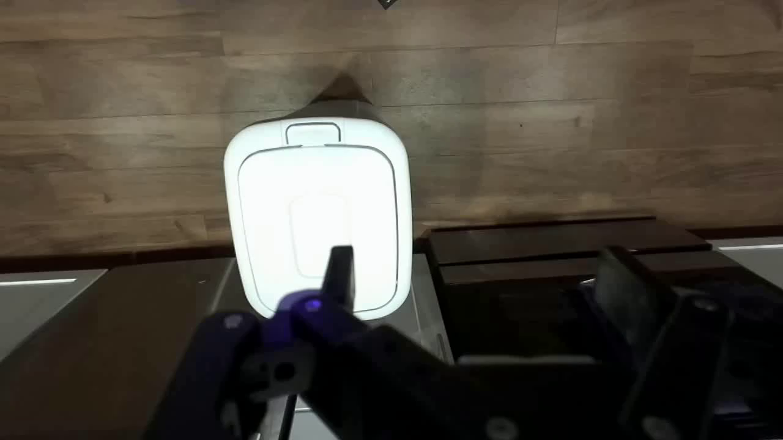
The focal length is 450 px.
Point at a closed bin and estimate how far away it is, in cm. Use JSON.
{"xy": [319, 210], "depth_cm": 75.0}
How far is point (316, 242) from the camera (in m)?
0.772
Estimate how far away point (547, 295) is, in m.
1.021
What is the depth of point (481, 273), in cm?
112.9
